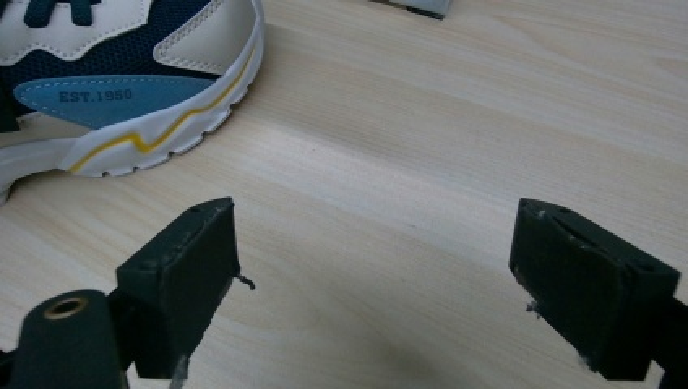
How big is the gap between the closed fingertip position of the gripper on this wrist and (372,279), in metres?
0.043

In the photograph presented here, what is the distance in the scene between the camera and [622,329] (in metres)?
0.064

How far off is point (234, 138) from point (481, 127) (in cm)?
12.4

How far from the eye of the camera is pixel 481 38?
20.2cm

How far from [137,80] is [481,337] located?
6.81 inches

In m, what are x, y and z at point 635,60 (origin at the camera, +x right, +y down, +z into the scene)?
(0.157, -0.072, 0.189)

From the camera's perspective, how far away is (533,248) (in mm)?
86

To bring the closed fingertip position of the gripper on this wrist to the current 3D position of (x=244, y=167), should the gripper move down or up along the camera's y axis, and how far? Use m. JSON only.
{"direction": "up", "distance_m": 0.019}

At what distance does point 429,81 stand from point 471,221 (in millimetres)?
81

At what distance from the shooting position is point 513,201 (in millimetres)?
157

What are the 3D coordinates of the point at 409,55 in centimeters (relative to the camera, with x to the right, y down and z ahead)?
(3.7, -7.8, 19.9)

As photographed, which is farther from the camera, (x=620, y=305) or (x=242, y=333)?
(x=242, y=333)

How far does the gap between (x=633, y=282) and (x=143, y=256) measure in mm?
88

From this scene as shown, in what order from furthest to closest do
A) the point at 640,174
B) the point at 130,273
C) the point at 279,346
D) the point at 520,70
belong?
1. the point at 520,70
2. the point at 640,174
3. the point at 279,346
4. the point at 130,273

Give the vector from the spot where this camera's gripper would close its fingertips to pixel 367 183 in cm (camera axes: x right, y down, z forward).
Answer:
(0.2, -1.1, 5.2)

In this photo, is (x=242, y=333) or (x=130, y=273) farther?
(x=242, y=333)

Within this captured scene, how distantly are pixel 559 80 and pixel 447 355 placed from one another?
0.153m

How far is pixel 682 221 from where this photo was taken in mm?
149

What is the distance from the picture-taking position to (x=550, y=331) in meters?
0.133

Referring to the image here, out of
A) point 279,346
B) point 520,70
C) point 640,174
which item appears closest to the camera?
point 279,346

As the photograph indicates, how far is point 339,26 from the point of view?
0.212 meters

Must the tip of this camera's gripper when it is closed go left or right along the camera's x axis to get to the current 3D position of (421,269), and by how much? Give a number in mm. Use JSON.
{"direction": "right", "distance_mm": 23}

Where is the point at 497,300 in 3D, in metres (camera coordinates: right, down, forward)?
(0.061, 0.042, 0.139)

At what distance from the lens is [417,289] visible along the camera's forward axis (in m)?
0.142

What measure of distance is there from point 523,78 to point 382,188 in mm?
101

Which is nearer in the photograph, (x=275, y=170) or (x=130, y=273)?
(x=130, y=273)

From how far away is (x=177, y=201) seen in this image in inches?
6.50
